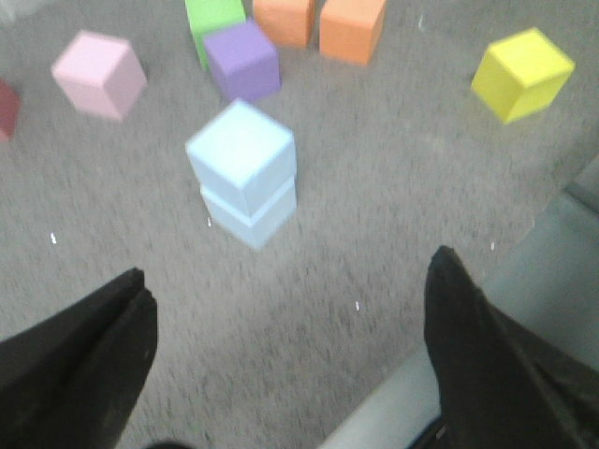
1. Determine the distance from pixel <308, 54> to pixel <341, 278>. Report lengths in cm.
28 cm
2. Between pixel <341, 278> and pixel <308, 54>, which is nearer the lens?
pixel <341, 278>
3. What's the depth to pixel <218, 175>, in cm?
34 cm
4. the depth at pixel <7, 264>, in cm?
43 cm
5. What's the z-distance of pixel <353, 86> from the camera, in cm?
53 cm
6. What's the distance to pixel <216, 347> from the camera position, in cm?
39 cm
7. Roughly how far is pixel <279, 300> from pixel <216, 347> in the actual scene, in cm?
7 cm
